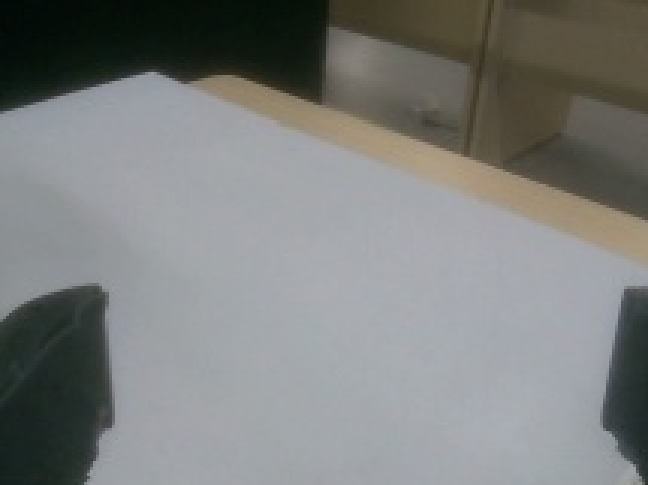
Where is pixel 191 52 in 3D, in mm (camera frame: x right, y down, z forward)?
(-328, -465, 1625)

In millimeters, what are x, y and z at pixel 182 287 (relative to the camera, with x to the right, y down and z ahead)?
(-81, 26, 370)

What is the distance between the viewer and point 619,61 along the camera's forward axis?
1.575 meters

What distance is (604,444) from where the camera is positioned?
0.279 meters

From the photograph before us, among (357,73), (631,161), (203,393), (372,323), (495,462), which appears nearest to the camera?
(495,462)

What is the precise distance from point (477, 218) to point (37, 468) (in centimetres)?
40.1

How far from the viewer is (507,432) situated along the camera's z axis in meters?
0.284

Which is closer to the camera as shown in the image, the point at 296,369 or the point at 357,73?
the point at 296,369

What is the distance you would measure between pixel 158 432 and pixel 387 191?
260mm

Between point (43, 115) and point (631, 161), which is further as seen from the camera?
point (631, 161)

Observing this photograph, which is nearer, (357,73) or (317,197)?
(317,197)

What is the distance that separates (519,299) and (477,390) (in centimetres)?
8.3

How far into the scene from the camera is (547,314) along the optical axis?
0.358 metres

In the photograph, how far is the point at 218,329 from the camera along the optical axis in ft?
1.114

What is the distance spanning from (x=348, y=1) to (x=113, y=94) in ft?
4.926

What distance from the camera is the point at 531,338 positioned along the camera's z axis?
341 mm

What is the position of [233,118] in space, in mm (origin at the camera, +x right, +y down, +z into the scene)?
(-81, -109, 586)

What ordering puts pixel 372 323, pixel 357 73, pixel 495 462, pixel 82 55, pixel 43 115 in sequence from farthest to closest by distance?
pixel 357 73 → pixel 82 55 → pixel 43 115 → pixel 372 323 → pixel 495 462

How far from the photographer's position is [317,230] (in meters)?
0.429

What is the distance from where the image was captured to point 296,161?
516 mm

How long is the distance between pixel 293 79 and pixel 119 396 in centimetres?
139.5

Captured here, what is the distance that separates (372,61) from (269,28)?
1395mm

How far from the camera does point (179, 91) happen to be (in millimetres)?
640
